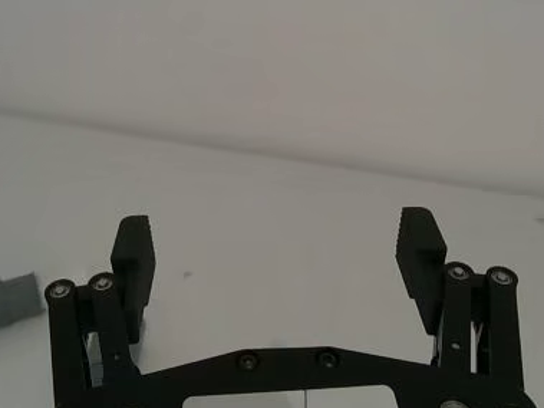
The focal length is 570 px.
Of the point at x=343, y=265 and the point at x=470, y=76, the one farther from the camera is the point at x=470, y=76.
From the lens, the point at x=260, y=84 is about 46.6 centimeters away.
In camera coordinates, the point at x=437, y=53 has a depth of 42.7 centimeters.
